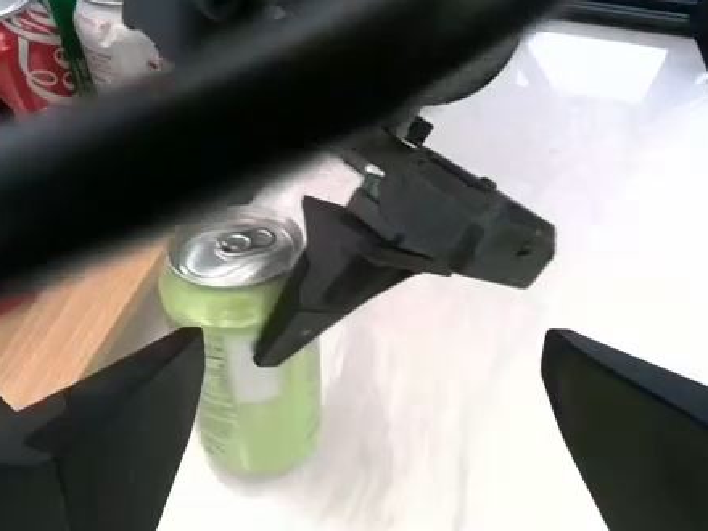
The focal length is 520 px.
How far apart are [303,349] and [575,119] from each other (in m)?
0.42

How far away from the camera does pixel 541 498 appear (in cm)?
27.6

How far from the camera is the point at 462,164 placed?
454mm

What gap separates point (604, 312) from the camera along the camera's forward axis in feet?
1.19

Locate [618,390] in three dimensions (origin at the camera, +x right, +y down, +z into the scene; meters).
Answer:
(0.041, 0.019, 0.085)

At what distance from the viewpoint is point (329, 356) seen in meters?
0.32

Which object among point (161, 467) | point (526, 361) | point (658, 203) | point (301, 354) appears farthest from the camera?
point (658, 203)

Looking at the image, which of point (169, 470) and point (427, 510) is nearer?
point (169, 470)

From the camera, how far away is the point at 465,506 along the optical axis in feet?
0.88

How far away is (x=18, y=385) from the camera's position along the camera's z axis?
0.758 feet

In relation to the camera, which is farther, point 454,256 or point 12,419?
point 454,256

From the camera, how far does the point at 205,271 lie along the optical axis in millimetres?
184

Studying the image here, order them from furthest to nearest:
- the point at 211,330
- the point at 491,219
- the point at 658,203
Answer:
the point at 658,203, the point at 211,330, the point at 491,219

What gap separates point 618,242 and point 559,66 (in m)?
0.26

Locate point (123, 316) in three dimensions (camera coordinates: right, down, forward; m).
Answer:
(-0.124, 0.027, 0.269)

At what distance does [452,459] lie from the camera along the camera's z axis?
0.28m

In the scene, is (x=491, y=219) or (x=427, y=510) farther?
(x=427, y=510)

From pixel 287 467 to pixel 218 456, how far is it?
1.30 inches

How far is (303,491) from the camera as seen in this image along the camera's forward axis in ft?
0.86

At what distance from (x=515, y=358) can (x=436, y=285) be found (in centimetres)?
6.9

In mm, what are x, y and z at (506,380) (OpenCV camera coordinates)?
(90, 68, 319)

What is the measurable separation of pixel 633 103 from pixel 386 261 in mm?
495
